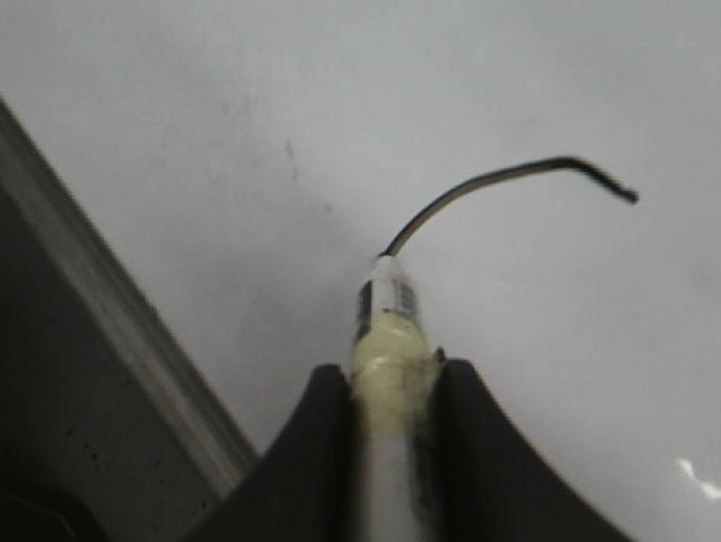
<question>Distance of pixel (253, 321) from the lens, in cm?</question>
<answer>21.0cm.</answer>
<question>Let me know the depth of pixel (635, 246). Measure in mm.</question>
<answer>162mm.</answer>
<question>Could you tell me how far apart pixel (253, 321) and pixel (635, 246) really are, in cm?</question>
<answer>11.1cm.</answer>
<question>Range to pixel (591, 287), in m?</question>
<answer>0.167m.</answer>
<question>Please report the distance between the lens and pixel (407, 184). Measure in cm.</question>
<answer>18.6cm.</answer>
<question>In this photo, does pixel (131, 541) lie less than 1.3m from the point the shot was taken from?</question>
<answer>Yes.</answer>
